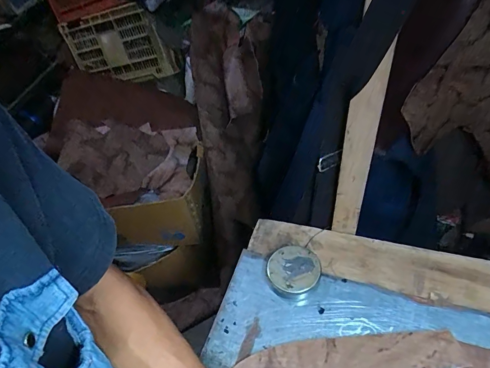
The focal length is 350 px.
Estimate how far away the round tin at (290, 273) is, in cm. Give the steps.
Edge pixels: (265, 273), (321, 273)
True size ≈ 8.1 cm
Size in the image = 321 - 265 = 56 px
Distance from the camera = focal length × true size / size in the image = 350 × 8.1 / 56 = 50.6 cm
